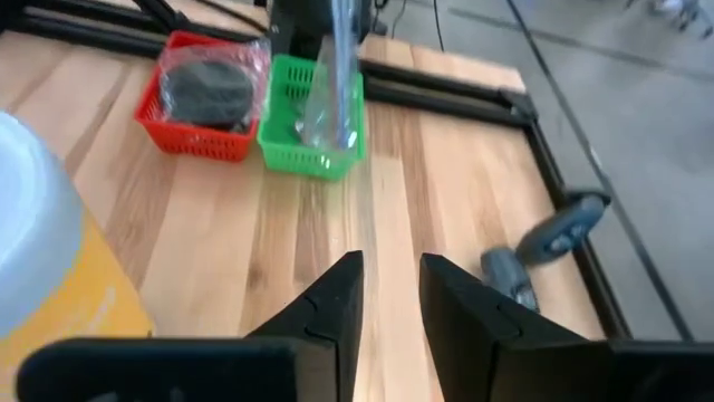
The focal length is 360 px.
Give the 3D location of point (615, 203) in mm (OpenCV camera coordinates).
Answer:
(1404, 7, 1957)

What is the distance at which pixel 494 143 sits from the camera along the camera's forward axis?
56.1 cm

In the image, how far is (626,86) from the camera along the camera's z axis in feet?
9.145

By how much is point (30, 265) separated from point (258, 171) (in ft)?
0.992

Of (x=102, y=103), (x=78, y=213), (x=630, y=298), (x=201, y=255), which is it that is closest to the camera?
(x=78, y=213)

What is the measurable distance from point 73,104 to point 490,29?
2.930 m

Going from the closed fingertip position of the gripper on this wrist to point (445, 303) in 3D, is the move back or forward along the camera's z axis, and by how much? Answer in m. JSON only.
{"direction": "back", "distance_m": 0.027}

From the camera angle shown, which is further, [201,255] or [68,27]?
[68,27]

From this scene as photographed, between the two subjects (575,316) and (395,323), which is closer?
(395,323)

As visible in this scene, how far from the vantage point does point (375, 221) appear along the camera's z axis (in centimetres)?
42.1

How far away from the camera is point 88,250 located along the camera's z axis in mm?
156

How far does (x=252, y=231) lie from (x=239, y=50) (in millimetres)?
212

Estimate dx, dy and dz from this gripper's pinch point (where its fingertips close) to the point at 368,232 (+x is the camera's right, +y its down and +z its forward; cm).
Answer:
(0.3, 1.5, 30.0)

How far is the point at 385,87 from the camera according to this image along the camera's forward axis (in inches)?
21.27

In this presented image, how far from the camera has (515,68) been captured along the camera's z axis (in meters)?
2.497

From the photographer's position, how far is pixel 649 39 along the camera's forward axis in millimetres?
3486

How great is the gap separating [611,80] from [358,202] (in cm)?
319.9

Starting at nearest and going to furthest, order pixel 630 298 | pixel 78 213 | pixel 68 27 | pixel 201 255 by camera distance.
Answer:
pixel 78 213 → pixel 201 255 → pixel 68 27 → pixel 630 298

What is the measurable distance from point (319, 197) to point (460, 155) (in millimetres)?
227

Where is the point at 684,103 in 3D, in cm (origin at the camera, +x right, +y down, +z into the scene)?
(262.4, -79.4, 288.5)

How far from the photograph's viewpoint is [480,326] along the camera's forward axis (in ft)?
0.213

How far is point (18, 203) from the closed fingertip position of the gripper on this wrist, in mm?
128

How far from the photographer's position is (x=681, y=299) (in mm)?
1692

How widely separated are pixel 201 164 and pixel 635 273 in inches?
79.26

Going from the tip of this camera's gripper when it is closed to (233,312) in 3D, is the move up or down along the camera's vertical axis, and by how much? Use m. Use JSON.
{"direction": "down", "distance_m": 0.080}

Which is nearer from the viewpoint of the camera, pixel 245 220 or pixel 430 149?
pixel 245 220

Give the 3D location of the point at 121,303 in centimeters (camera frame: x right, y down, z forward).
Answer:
(-12.9, 5.5, 19.7)
